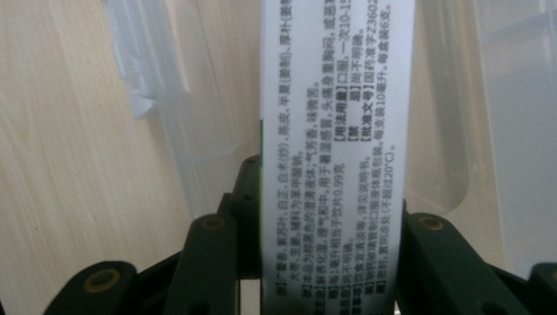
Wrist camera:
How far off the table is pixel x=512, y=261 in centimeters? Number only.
0.0
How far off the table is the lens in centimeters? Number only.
22.0
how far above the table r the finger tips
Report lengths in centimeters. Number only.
11.0
